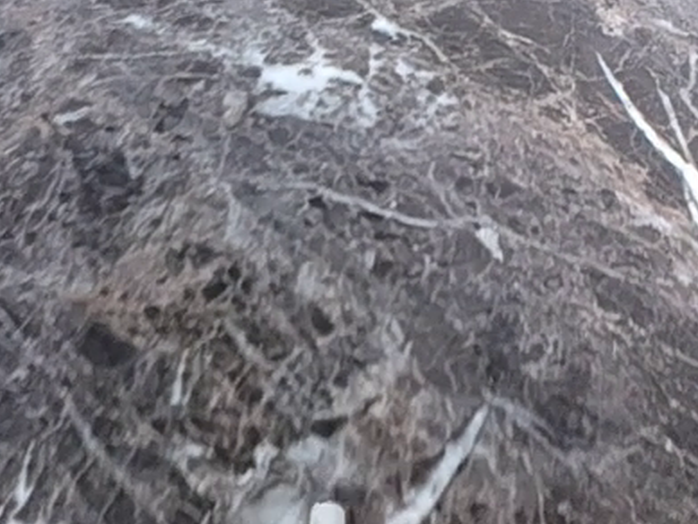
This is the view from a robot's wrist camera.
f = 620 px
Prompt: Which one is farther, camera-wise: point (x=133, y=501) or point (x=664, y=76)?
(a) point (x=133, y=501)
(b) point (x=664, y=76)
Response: (b) point (x=664, y=76)

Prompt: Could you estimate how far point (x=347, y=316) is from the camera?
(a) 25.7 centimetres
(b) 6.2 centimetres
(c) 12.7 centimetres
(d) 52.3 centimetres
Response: (c) 12.7 centimetres

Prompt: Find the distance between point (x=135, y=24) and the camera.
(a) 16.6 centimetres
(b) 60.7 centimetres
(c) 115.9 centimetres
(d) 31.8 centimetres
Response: (a) 16.6 centimetres

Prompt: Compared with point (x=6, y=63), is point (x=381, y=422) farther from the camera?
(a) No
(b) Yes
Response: (a) No

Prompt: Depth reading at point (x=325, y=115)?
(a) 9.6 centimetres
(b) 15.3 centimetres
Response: (b) 15.3 centimetres

